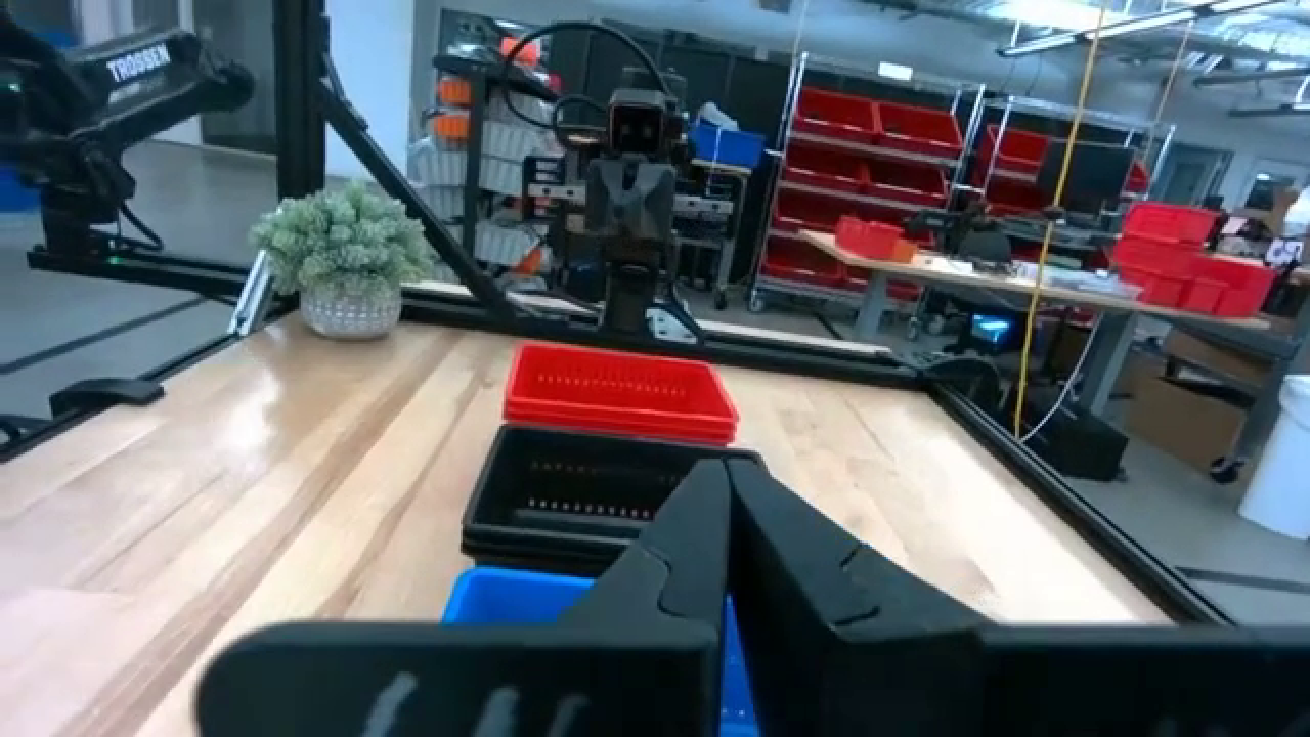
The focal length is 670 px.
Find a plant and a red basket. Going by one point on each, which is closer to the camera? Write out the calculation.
Plant: at (342, 242), depth ~ 58.8 cm
Red basket: at (834, 113), depth ~ 428.9 cm
Compare the depths: 58.8 < 428.9
Closer: plant
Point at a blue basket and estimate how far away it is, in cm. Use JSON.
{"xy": [498, 596], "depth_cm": 25.3}
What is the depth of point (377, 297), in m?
0.622
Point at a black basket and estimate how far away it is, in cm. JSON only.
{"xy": [576, 488], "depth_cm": 39.6}
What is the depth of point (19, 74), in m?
0.597
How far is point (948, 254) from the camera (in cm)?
303.7
